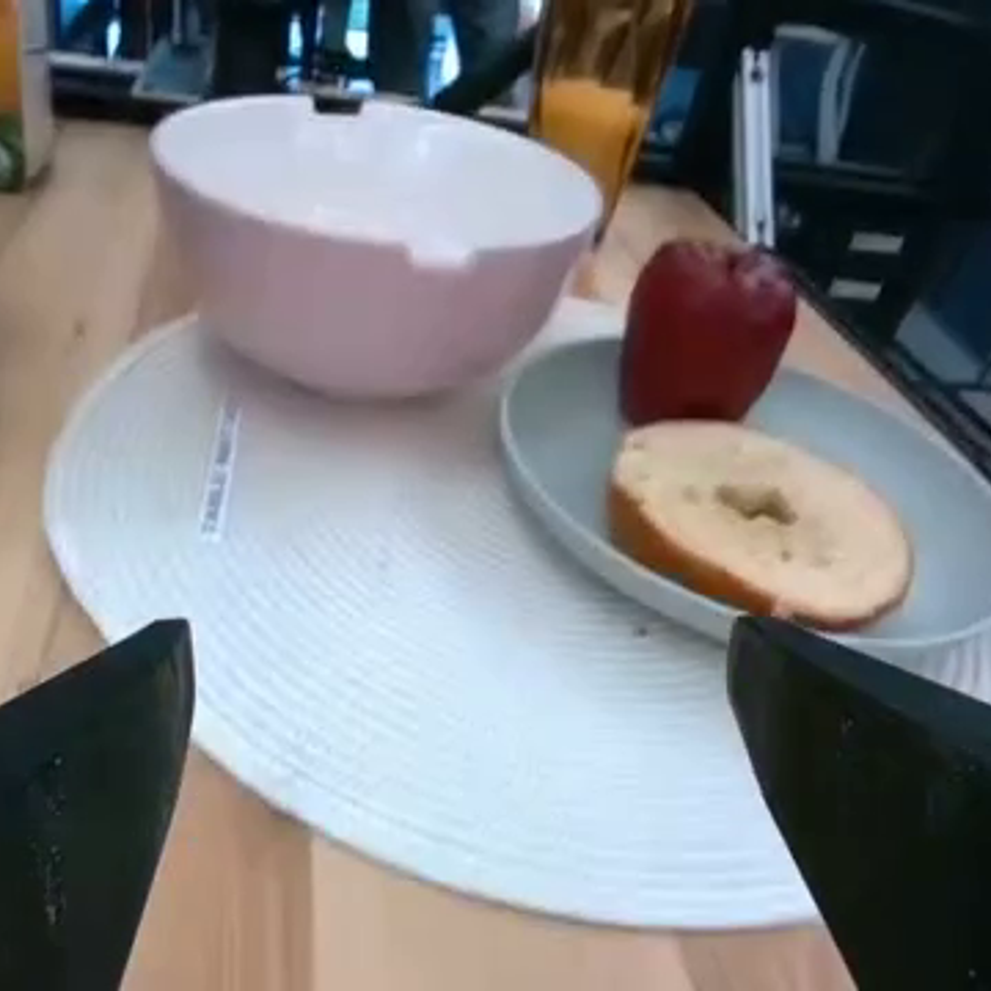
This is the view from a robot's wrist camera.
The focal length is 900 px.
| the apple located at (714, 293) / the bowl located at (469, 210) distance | 5.4 inches |
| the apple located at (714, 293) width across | 2.4 inches |
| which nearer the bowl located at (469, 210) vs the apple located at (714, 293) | the apple |
